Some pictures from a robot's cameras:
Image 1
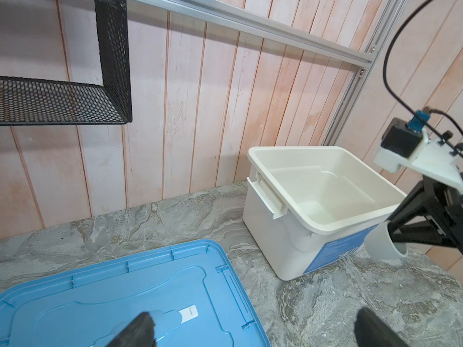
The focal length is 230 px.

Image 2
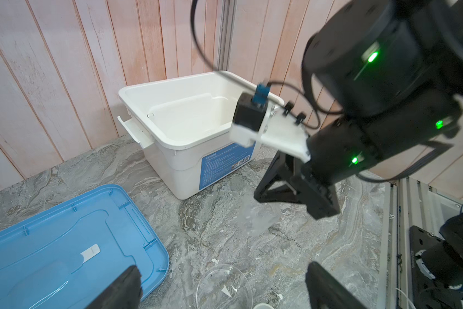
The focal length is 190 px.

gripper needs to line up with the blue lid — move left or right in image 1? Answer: left
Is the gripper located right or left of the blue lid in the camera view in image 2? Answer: right
